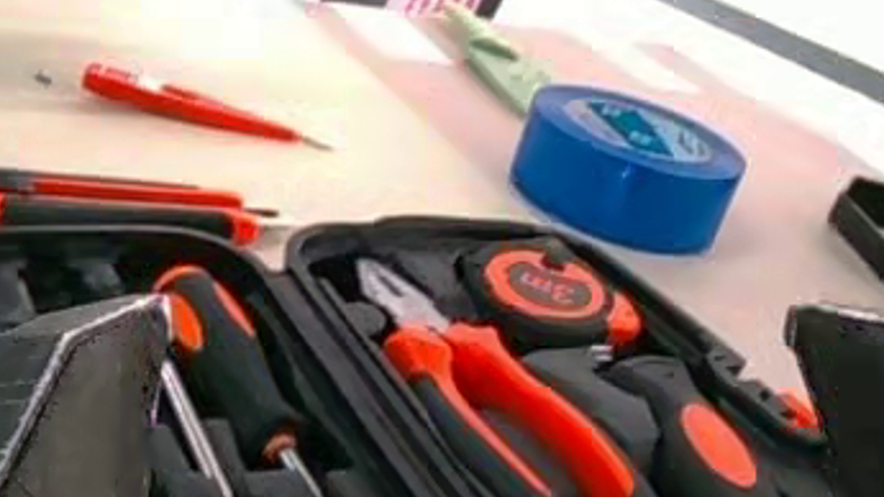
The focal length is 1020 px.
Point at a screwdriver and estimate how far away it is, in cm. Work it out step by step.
Pixel: (213, 336)
Edge pixels: (241, 446), (298, 417)
Size in pixels = √((298 - 241)² + (446 - 417)²) = 64 px
Physical size ≈ 1.7 cm
Distance = focal length × physical size / size in pixels = 1020 × 1.7 / 64 = 27.1 cm
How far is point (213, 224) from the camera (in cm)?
39.6
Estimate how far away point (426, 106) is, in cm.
62.4
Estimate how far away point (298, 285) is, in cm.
33.2
